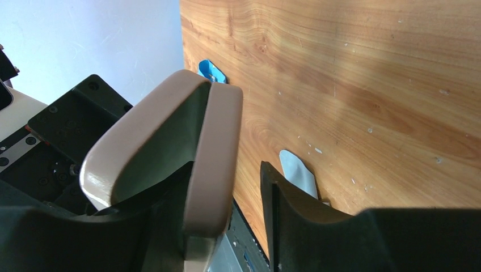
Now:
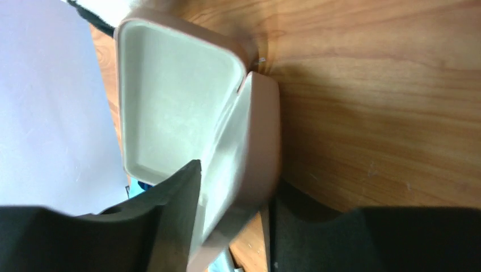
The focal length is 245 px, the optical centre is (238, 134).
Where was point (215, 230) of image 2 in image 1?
moved
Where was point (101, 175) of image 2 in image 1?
hidden
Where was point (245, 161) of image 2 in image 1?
moved
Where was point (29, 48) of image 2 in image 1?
out of view
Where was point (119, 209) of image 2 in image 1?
on the gripper
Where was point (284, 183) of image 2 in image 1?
on the gripper
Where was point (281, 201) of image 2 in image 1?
on the gripper
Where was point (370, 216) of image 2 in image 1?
on the gripper
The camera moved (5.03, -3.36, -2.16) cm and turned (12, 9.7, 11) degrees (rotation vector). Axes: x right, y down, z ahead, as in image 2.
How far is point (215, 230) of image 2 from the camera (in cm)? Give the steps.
Same point in image 1: it moved, so can't triangulate
Depth by eye ≈ 10.6 cm
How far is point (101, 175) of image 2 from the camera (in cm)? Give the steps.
Same point in image 1: hidden, so can't triangulate
Depth by eye ≈ 68.5 cm
